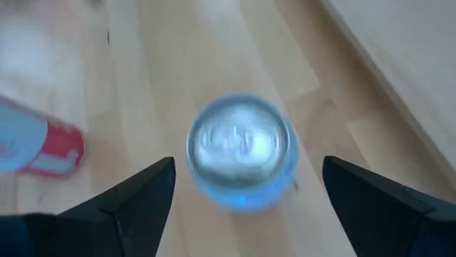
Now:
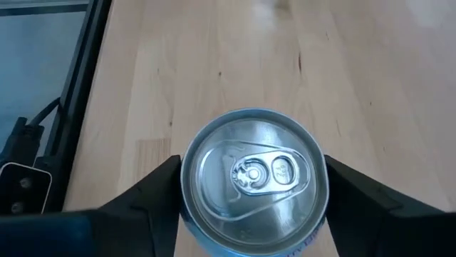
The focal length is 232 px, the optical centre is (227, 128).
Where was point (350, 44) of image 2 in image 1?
[143, 17]
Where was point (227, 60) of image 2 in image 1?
[62, 55]
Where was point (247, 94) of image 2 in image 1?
[73, 74]
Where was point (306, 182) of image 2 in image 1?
moved
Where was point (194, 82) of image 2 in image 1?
[40, 77]
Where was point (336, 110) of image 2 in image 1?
[130, 65]
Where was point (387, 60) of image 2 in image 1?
[167, 19]
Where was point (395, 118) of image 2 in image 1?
[168, 57]
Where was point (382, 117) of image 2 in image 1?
[159, 59]
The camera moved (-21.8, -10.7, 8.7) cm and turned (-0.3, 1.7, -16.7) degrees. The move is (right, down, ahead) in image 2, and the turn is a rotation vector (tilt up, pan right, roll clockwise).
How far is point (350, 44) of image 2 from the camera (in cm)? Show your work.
In image 1: (143, 17)
Lens distortion: small
With the camera's turn undone = (143, 17) rotated by (0.3, -1.7, 16.7) degrees = (171, -6)
Shift in x = 171 − 350 = -179 px
Pixels from centre = 171 − 227 = -56 px
Depth = (focal length × move right − pixels from centre × move ahead) / shift = (232 × (-21.8) − (-56) × 8.7) / (-179) = (-5057.6 − (-487.2)) / (-179) = -4570.4 / (-179) = 25.5 cm
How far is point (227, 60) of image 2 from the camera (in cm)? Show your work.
In image 1: (62, 55)
Lens distortion: small
With the camera's turn undone = (62, 55) rotated by (0.3, -1.7, 16.7) degrees = (80, 6)
Shift in x = 80 − 227 = -147 px
Pixels from centre = 80 − 227 = -147 px
Depth = (focal length × move right − pixels from centre × move ahead) / shift = (232 × (-21.8) − (-147) × 8.7) / (-147) = (-5057.6 − (-1278.9)) / (-147) = -3778.7 / (-147) = 25.7 cm
